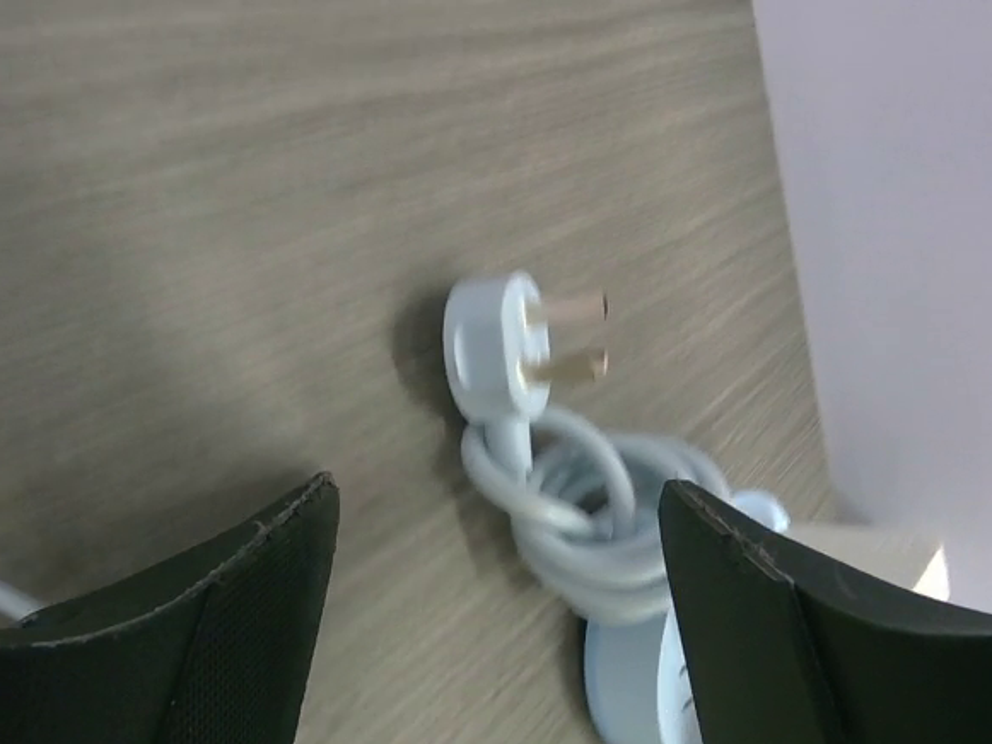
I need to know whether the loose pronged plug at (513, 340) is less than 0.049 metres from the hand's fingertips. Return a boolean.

True

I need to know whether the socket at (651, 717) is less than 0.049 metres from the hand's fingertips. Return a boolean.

False

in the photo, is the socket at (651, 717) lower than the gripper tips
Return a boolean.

True

